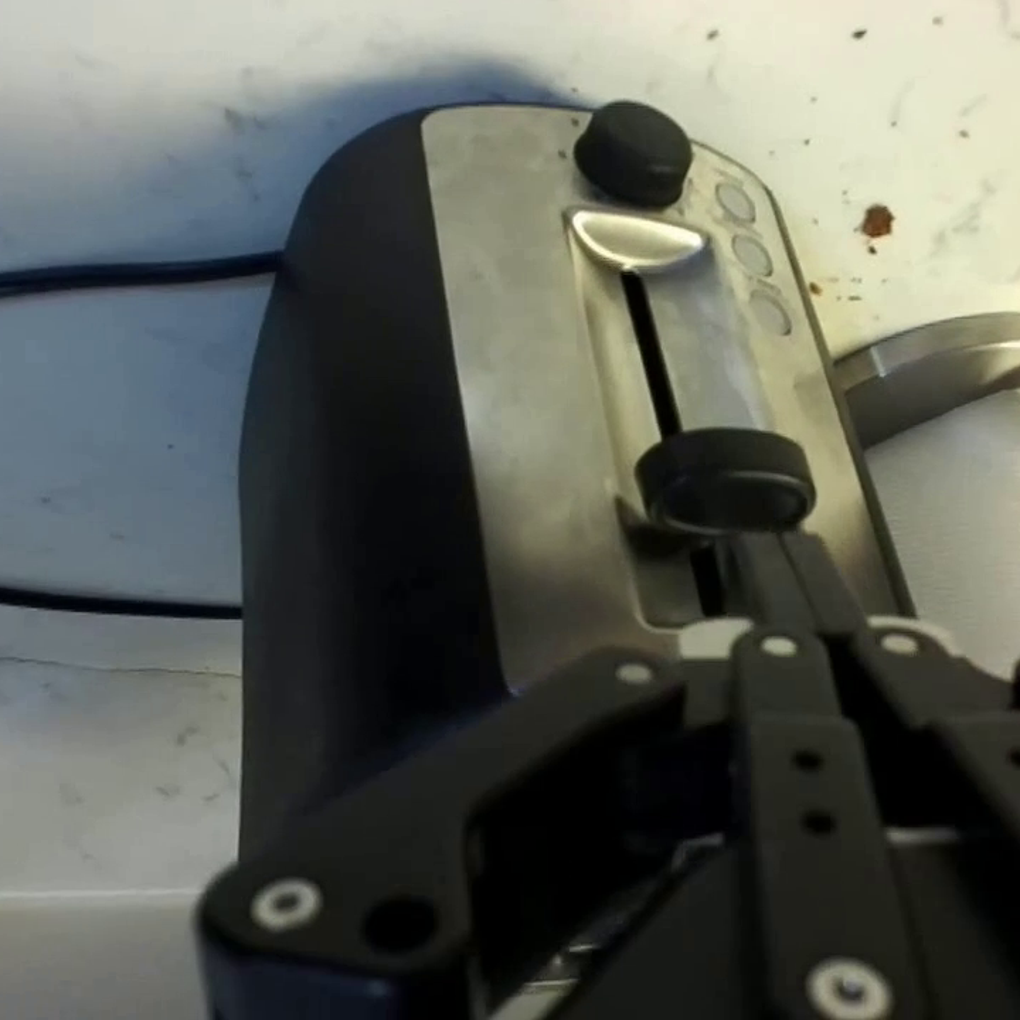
The real-world width of the dial is close to 1.1 inches.
